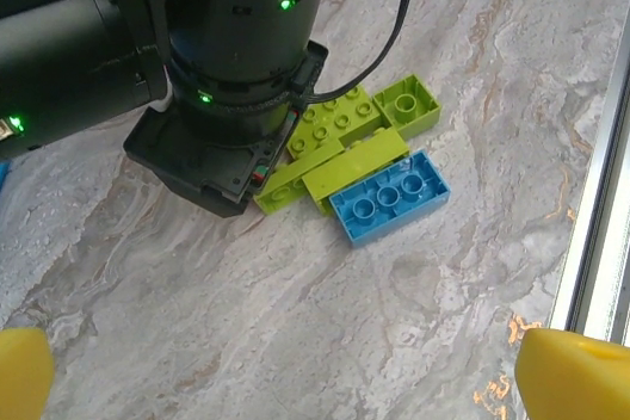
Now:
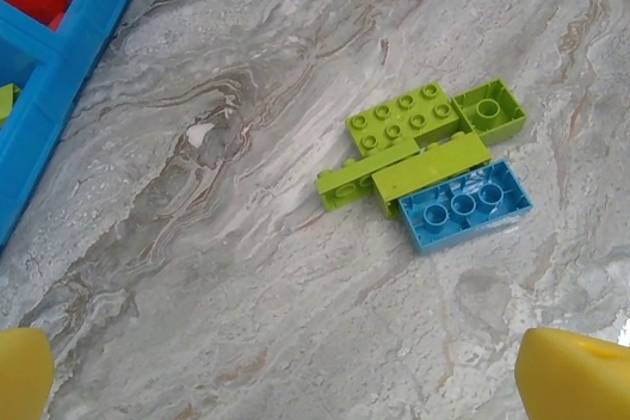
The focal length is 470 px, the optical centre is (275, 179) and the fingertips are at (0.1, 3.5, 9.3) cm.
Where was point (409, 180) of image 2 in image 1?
[336, 179]
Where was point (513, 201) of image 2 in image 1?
[434, 188]
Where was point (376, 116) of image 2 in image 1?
[304, 119]
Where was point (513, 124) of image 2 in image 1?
[429, 116]
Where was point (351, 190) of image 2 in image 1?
[287, 193]
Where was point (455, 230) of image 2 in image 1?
[383, 221]
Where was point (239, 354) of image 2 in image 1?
[195, 360]
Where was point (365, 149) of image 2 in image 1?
[296, 152]
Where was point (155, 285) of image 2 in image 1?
[111, 303]
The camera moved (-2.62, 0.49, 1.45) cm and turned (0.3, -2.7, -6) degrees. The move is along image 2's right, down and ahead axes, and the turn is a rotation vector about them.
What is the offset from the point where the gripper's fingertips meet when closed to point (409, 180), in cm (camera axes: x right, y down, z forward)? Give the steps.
Match in image 1: (336, 179)
Lens distortion: small
Without the rotation = (336, 179) rotated by (-0.3, 2.7, 6) degrees = (358, 189)
Parallax in x = 358 - 409 = -51 px
Pixels from centre = 358 - 275 = 83 px
Depth = (focal length × move right - pixels from centre × move ahead) / parallax = (470 × (-2.62) - 83 × 1.45) / (-51) = (-1231.4 - 120.35) / (-51) = -1351.75 / (-51) = 26.5 cm
Right of the camera = (x - centre x) × depth / focal length = (409 - 275) × 26.5 / 470 = 7.6 cm
Down from the camera = (y - centre y) × depth / focal length = (180 - 179) × 26.5 / 470 = 0.1 cm
From the fingertips = (right, down, depth) - fingertips = (7.6, 0.1, 26.5) - (0.1, 3.5, 9.3) = (7.5, -3.4, 17.2) cm
Would closing now pinch that exact spot? no
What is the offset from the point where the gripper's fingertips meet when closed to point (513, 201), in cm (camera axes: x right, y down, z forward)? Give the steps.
Match in image 1: (434, 188)
Lens distortion: small
Without the rotation = (434, 188) rotated by (-0.3, 2.7, 6) degrees = (457, 209)
Parallax in x = 457 - 513 = -56 px
Pixels from centre = 457 - 275 = 182 px
Depth = (focal length × move right - pixels from centre × move ahead) / parallax = (470 × (-2.62) - 182 × 1.45) / (-56) = (-1231.4 - 263.9) / (-56) = -1495.3 / (-56) = 26.7 cm
Right of the camera = (x - centre x) × depth / focal length = (513 - 275) × 26.7 / 470 = 13.5 cm
Down from the camera = (y - centre y) × depth / focal length = (201 - 179) × 26.7 / 470 = 1.2 cm
From the fingertips = (right, down, depth) - fingertips = (13.5, 1.2, 26.7) - (0.1, 3.5, 9.3) = (13.4, -2.3, 17.4) cm
Would closing now pinch that exact spot? no
